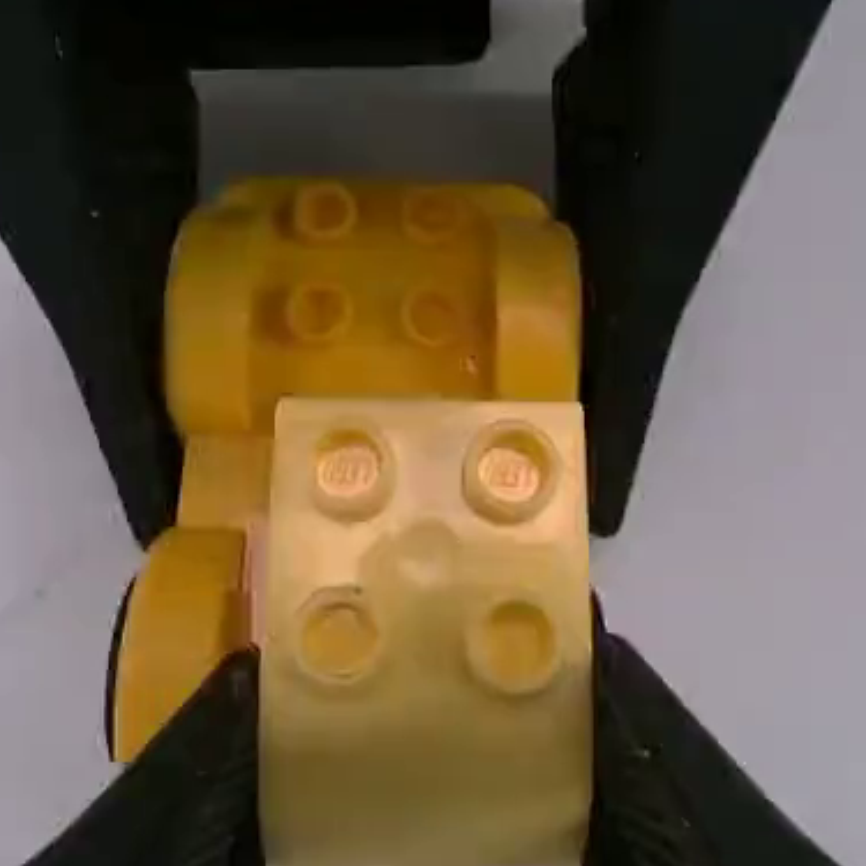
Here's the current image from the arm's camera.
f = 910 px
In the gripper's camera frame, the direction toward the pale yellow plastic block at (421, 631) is up.
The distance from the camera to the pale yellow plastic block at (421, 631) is 8.7 cm.
